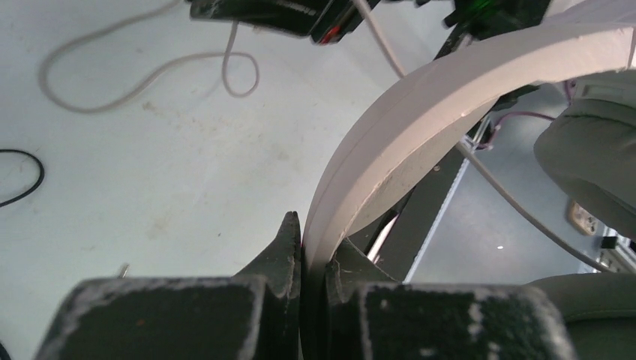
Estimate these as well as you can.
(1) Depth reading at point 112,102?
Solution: ~36.7cm
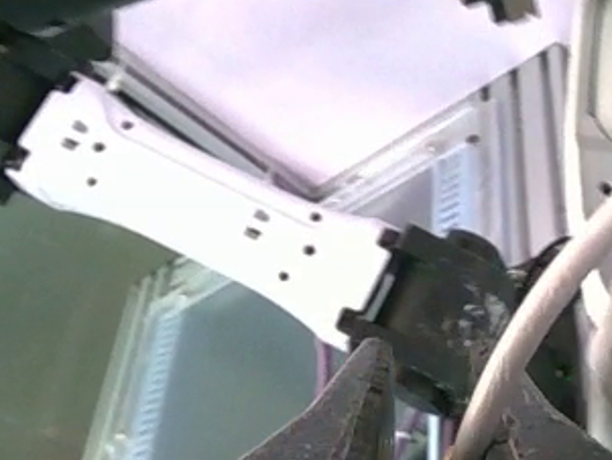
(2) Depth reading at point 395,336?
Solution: ~42.7cm
